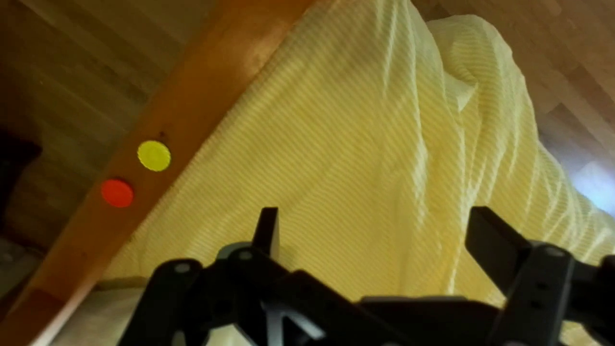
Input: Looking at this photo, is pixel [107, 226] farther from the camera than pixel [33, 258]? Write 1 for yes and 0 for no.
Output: 0
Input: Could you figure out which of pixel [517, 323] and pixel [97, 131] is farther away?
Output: Ranking pixel [517, 323] and pixel [97, 131] by depth, the farther comes out as pixel [97, 131].
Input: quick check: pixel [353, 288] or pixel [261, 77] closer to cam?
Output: Looking at pixel [353, 288] and pixel [261, 77], what sits nearer the lens is pixel [261, 77].
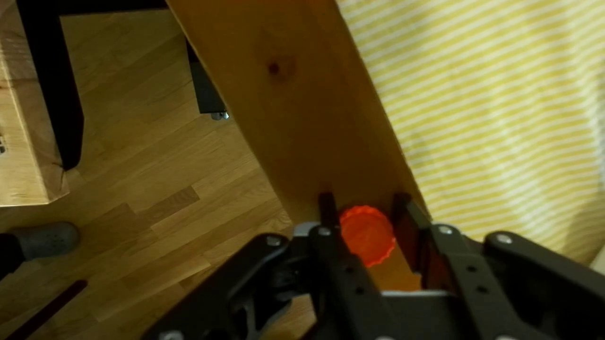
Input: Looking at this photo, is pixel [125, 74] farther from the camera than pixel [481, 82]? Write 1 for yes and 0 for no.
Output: 1
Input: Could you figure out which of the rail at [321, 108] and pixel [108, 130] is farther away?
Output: Ranking the rail at [321, 108] and pixel [108, 130] by depth, the farther comes out as pixel [108, 130].
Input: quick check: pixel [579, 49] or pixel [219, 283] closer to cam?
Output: Looking at pixel [579, 49] and pixel [219, 283], what sits nearer the lens is pixel [219, 283].
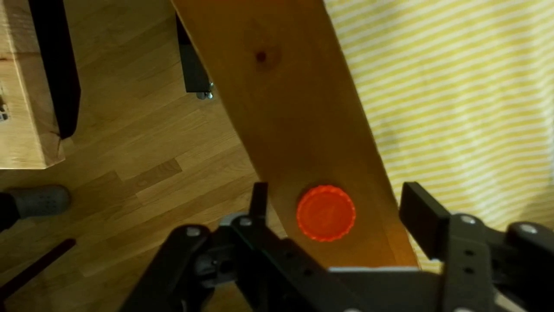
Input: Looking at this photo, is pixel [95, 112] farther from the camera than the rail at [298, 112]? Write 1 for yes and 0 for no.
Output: 1
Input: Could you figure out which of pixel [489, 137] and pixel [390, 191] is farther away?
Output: Ranking pixel [489, 137] and pixel [390, 191] by depth, the farther comes out as pixel [489, 137].
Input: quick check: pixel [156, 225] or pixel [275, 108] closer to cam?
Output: Looking at pixel [156, 225] and pixel [275, 108], what sits nearer the lens is pixel [275, 108].
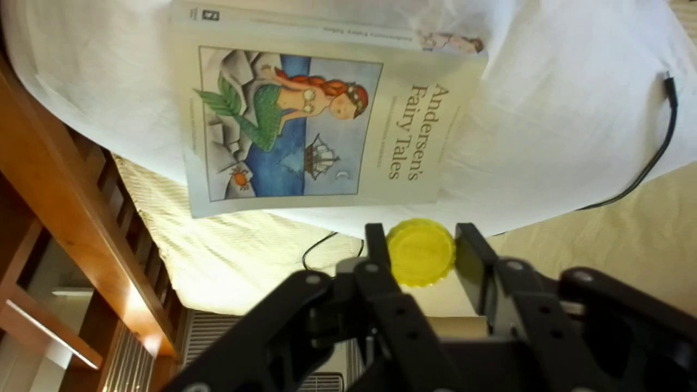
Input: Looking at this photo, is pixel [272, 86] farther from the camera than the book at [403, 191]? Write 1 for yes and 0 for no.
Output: 0
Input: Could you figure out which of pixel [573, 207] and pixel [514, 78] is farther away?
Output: Ranking pixel [573, 207] and pixel [514, 78] by depth, the farther comes out as pixel [573, 207].
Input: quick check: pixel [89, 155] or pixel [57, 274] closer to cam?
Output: Looking at pixel [89, 155] and pixel [57, 274], what sits nearer the lens is pixel [89, 155].
